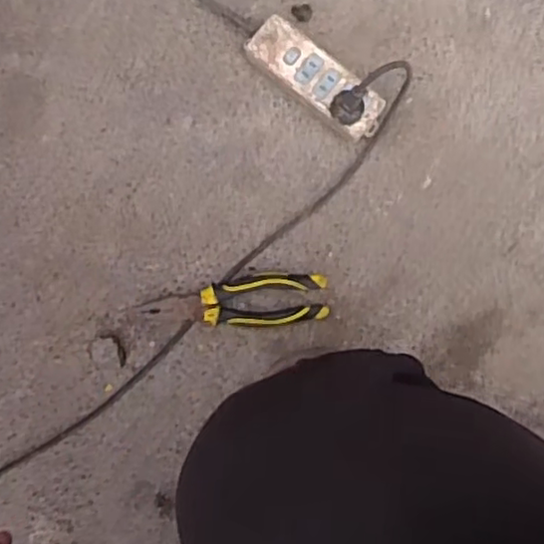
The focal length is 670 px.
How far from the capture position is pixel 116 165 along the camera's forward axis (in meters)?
0.718

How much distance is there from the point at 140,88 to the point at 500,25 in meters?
0.400

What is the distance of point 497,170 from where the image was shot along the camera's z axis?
729mm

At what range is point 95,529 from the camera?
0.736 metres

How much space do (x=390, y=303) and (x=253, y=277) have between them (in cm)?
15.1

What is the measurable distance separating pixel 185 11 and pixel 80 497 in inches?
21.29

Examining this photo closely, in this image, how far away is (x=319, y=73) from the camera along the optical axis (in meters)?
0.690

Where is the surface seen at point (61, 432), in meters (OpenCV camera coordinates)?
(-0.228, 0.174, 0.725)

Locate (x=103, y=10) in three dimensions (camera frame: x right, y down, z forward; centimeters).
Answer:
(-18.5, -28.6, 71.8)

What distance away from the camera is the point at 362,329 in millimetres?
729

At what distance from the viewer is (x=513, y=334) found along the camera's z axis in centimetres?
73.2

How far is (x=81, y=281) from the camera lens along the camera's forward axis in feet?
2.373

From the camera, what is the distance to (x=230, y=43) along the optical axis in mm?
717

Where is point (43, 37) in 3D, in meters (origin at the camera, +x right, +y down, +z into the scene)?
(-0.248, -0.255, 0.714)

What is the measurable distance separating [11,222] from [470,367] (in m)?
0.523

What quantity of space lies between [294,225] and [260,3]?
24.5 cm

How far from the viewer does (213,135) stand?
72.1cm

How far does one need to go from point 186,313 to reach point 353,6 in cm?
38.0
